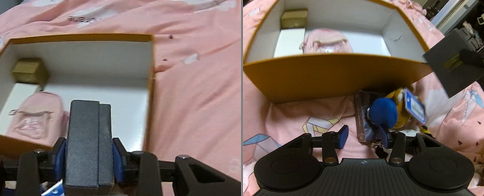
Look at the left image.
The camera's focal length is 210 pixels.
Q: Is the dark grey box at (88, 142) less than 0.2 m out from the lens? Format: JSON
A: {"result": true}
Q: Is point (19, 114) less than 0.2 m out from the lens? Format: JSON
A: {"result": false}
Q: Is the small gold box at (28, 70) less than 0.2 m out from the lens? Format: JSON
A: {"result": false}
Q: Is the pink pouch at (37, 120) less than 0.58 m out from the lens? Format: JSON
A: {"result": true}
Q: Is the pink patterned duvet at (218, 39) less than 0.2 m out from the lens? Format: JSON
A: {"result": false}
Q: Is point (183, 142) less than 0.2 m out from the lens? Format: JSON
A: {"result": false}
